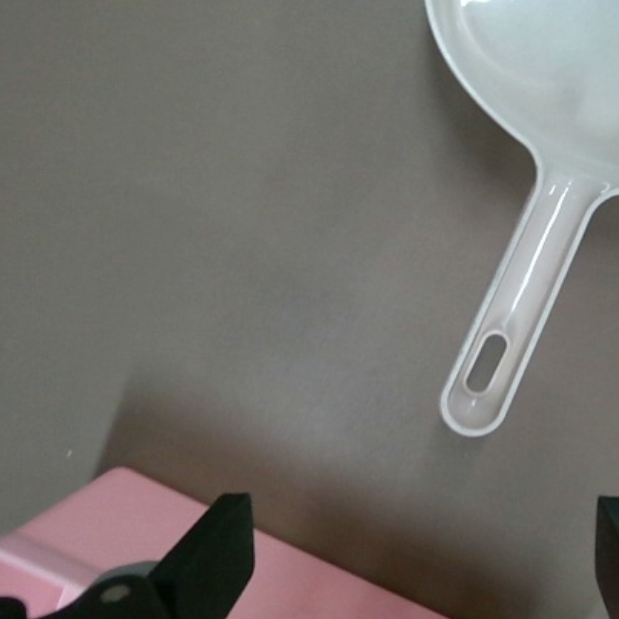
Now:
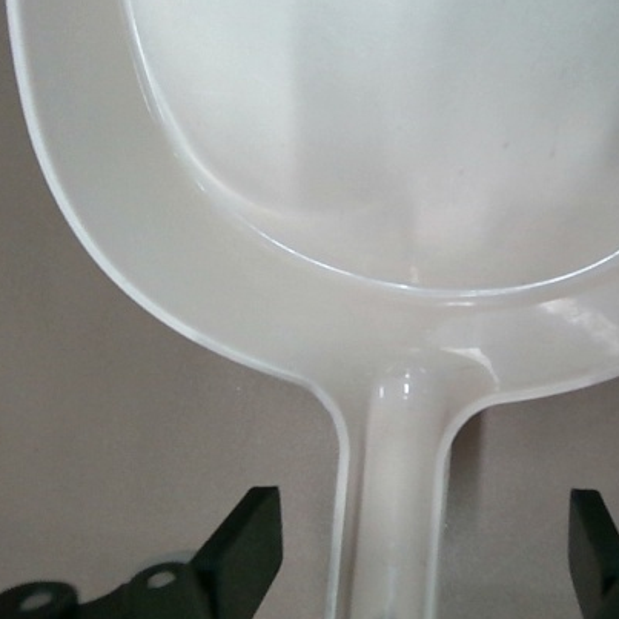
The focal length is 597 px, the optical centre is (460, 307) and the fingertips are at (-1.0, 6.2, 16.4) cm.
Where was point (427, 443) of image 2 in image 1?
[578, 207]
